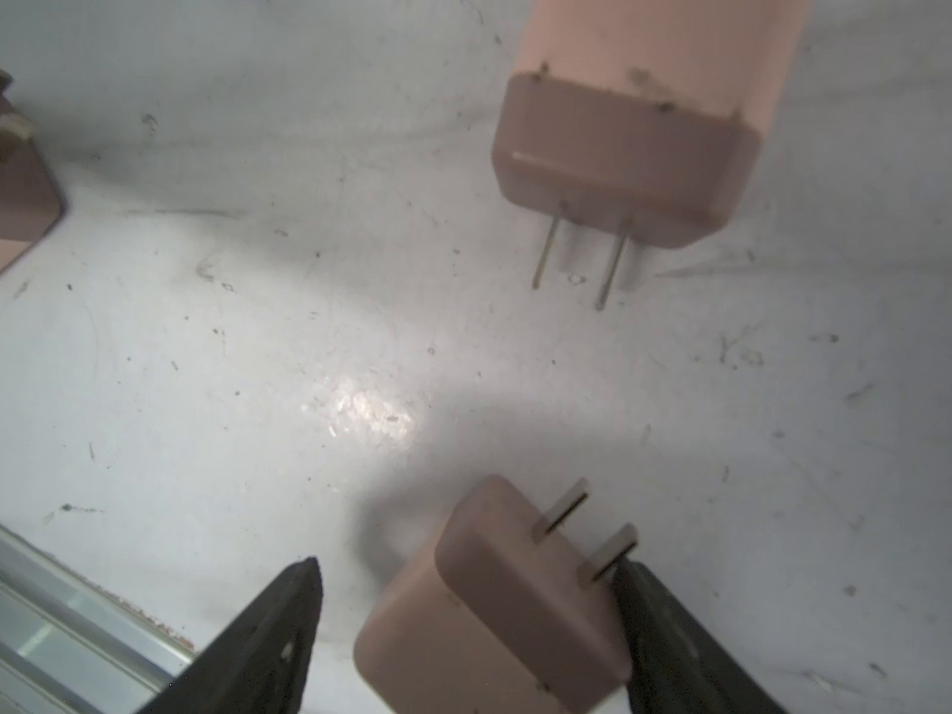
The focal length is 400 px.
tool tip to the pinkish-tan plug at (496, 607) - 2.1 centimetres
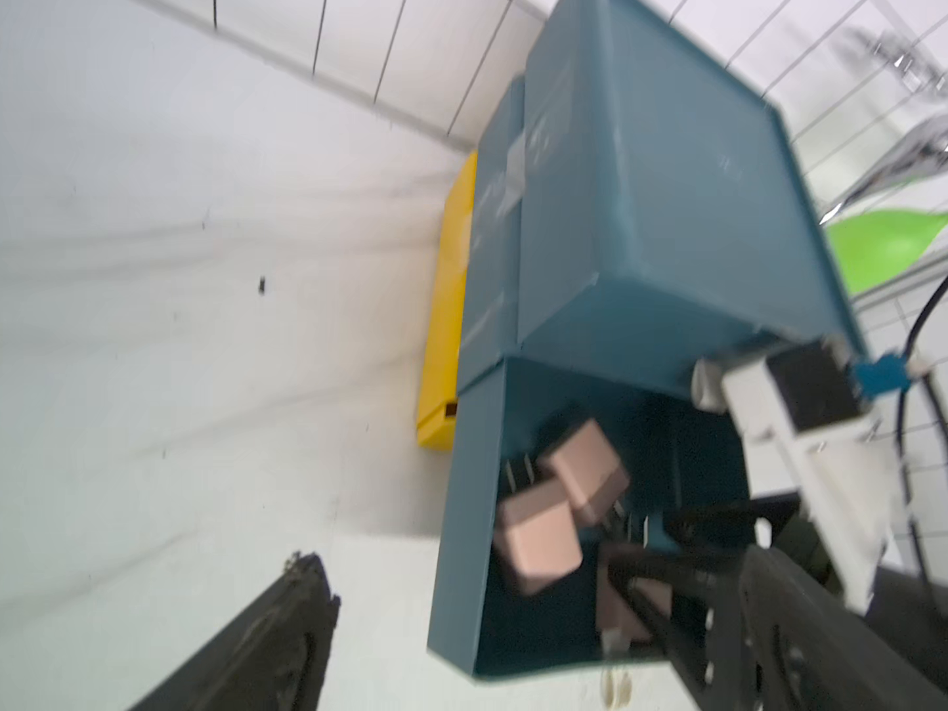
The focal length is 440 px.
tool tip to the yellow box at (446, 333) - 20.8 centimetres
